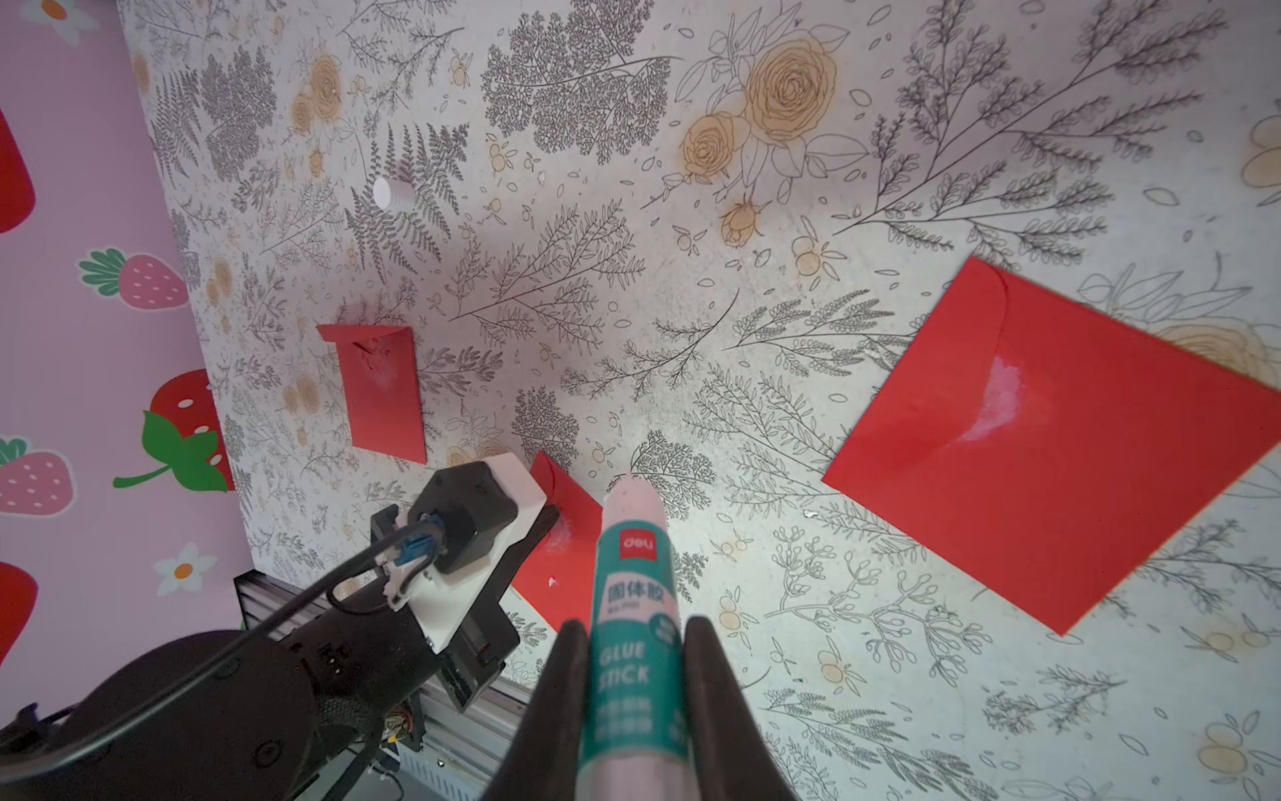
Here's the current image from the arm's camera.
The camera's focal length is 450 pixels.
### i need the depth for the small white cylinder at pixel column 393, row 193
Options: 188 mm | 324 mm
324 mm

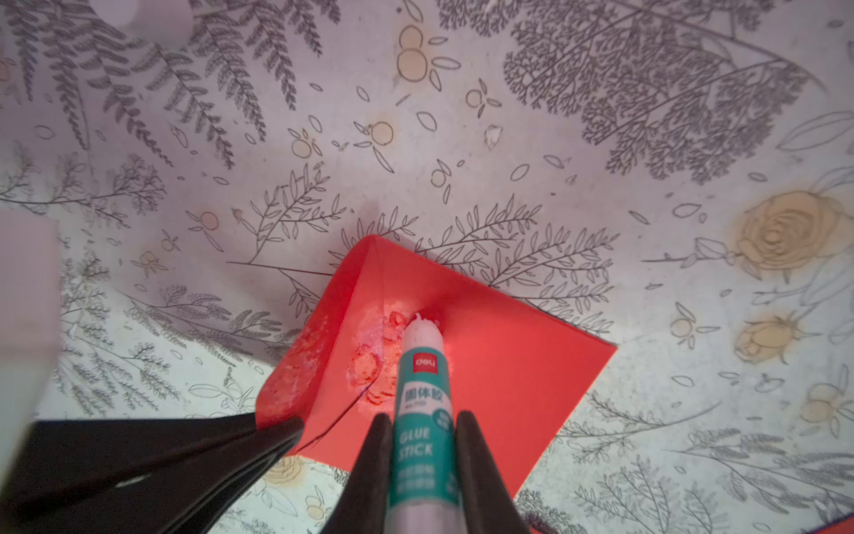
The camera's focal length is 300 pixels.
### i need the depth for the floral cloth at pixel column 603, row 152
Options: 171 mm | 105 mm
105 mm

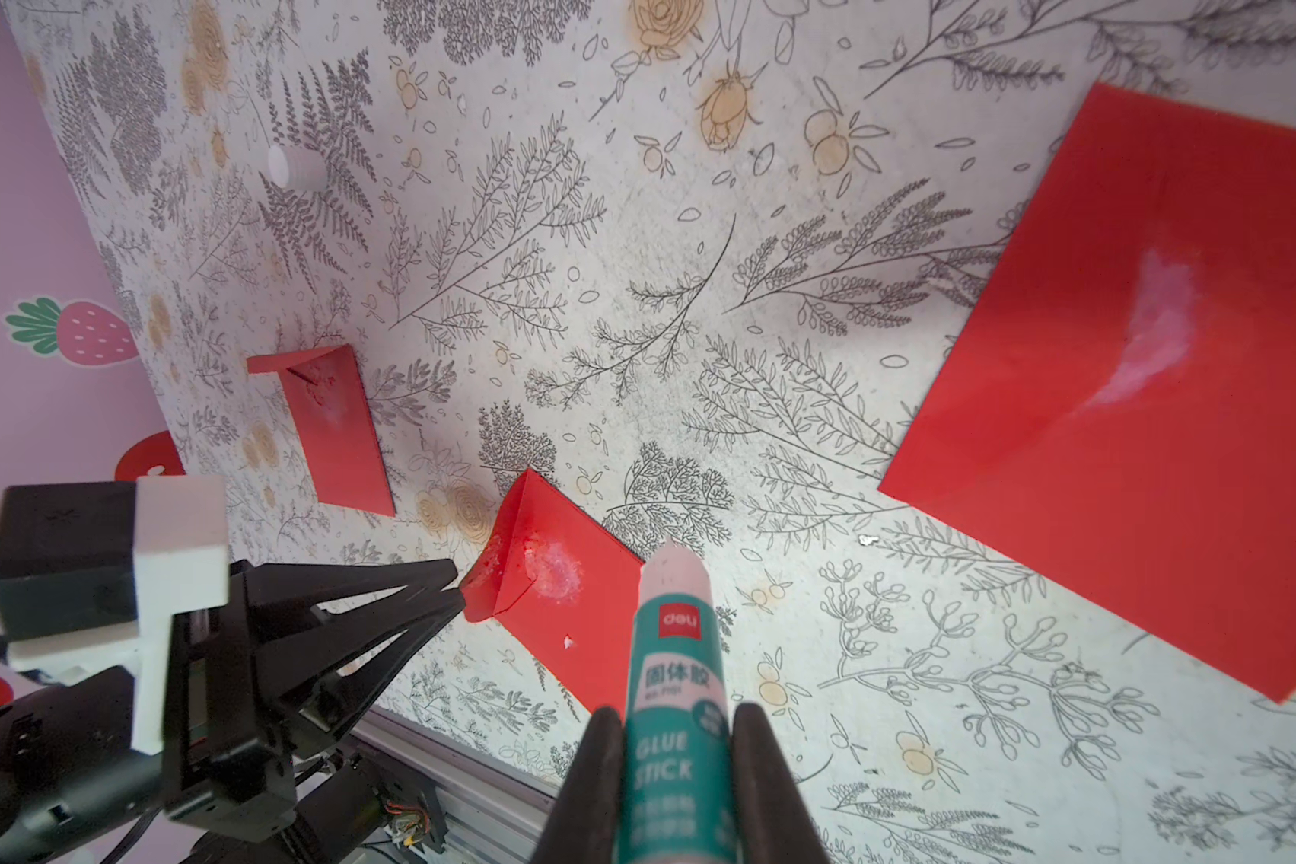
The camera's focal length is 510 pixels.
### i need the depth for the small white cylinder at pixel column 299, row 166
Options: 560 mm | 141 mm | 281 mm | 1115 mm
281 mm

